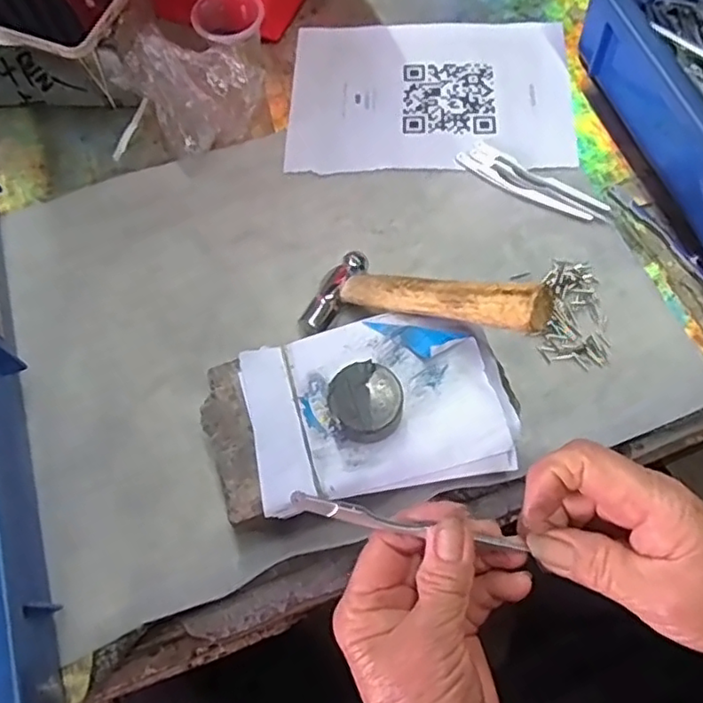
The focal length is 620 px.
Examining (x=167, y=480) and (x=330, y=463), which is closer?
(x=330, y=463)

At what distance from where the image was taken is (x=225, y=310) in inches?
16.03

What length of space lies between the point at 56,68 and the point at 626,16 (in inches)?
15.20

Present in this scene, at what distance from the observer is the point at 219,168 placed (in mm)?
447

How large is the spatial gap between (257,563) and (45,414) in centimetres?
16.1

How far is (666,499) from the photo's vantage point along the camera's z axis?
0.242 m

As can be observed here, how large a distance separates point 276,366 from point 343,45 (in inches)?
11.32

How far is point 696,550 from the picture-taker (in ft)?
0.775

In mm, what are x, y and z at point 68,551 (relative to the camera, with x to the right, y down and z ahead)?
(-158, 112, 345)

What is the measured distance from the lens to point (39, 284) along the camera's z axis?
16.21 inches

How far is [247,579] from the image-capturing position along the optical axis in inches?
12.89

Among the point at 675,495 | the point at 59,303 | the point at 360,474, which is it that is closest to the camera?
the point at 675,495

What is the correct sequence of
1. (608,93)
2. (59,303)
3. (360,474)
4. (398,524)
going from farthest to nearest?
(608,93) → (59,303) → (360,474) → (398,524)

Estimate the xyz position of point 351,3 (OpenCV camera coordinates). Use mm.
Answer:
(0, -285, 508)

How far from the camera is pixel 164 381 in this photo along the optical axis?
0.388 meters

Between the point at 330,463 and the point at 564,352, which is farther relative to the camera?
the point at 564,352

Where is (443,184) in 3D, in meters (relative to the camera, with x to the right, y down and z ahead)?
(0.064, -0.117, 0.434)

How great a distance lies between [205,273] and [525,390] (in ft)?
0.728

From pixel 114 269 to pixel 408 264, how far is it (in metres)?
0.198

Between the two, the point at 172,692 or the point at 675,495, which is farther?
the point at 172,692

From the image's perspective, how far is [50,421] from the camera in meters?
0.375

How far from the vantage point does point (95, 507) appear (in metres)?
0.353

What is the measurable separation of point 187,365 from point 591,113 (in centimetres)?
34.1
